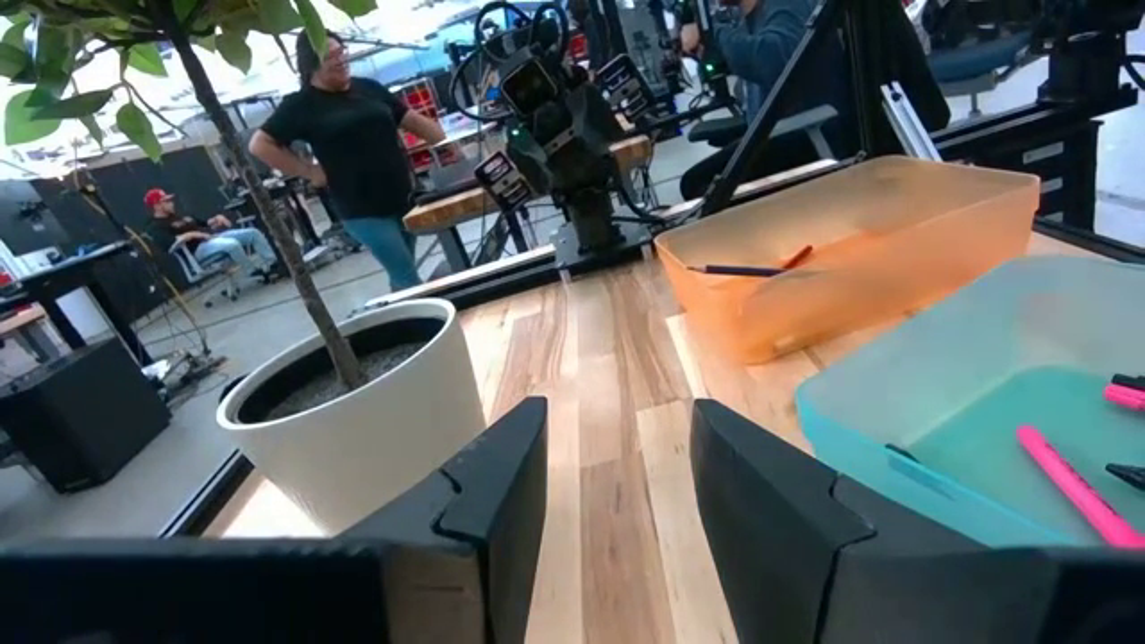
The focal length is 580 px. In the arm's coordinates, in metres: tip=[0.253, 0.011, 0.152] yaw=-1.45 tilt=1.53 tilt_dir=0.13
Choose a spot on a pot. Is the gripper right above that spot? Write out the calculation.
Pot: at (351, 449)
Where the gripper would land: below the picture
Offset right in the picture ≈ -0.142 m
Offset up in the picture ≈ 0.136 m
Picture right, in the arm's axes = (cos(yaw), sin(yaw)) = (cos(-1.45), sin(-1.45)) = (0.121, -0.993)
Picture up, in the arm's axes = (-sin(yaw), cos(yaw)) = (0.993, 0.121)
Move = offset right × picture right + offset up × picture up = -0.142 × (0.121, -0.993) + 0.136 × (0.993, 0.121) = (0.118, 0.157) m
Goal = tip + move = (0.253, 0.011) + (0.118, 0.157) = (0.371, 0.168) m
Length of the move = √(0.118² + 0.157²) = 0.196 m
Lined up (within 0.02 m)? 0.196 ≥ 0.02, so no
